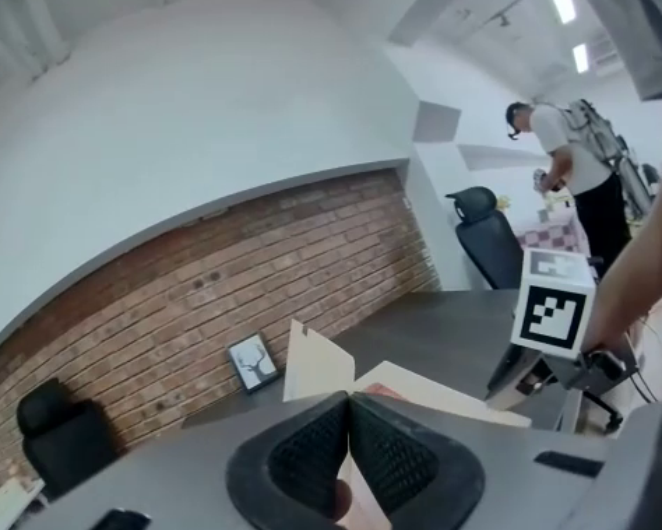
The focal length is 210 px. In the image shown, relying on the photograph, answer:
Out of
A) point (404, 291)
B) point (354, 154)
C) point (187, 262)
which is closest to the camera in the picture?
point (187, 262)

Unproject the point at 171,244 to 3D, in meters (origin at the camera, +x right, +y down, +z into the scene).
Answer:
(-0.602, -0.093, 0.698)

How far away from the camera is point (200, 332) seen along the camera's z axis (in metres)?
0.691

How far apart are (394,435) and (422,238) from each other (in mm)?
1195

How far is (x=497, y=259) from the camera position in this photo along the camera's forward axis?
733mm

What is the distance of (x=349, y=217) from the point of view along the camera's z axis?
3.216 ft

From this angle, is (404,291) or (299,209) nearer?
(299,209)

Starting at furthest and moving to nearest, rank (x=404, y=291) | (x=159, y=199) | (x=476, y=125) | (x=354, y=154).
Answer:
(x=476, y=125), (x=404, y=291), (x=354, y=154), (x=159, y=199)

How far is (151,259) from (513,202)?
2601mm

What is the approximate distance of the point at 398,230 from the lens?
1.074 metres

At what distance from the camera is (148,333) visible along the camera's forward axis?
0.621 m

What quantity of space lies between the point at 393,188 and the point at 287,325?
0.889 metres

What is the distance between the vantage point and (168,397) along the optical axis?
1.961 ft

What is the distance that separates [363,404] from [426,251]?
1178mm

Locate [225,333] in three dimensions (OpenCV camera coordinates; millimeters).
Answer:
(-402, 250, 723)

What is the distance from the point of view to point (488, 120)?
139.7 cm

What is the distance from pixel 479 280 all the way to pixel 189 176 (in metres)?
1.364

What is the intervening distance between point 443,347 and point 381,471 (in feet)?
1.613

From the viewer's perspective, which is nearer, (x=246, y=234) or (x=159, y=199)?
(x=159, y=199)

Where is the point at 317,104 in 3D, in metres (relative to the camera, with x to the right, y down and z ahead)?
(-0.065, -0.719, 0.838)

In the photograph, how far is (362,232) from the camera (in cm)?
99.2

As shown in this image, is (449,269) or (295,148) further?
(449,269)

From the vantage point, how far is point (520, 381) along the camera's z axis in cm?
15.5
